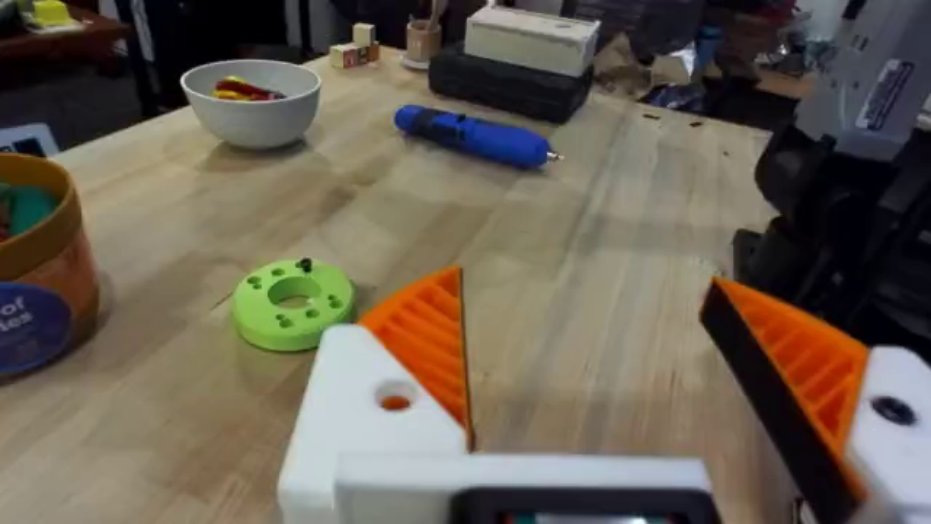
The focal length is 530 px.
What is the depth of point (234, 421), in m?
0.325
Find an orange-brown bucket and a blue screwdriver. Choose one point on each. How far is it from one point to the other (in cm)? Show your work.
Orange-brown bucket: pixel (29, 277), depth: about 30.6 cm
Blue screwdriver: pixel (473, 139), depth: about 64.8 cm
Gap in the image plane: about 31.0 cm
Depth gap = 64.8 - 30.6 = 34.2 cm
Total distance = sqrt(gap in the image plane^2 + depth gap^2) = sqrt(31.0^2 + 34.2^2) = 46.2 cm
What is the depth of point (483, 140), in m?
0.643
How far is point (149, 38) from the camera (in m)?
2.481
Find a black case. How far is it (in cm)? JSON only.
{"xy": [508, 80], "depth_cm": 78.1}
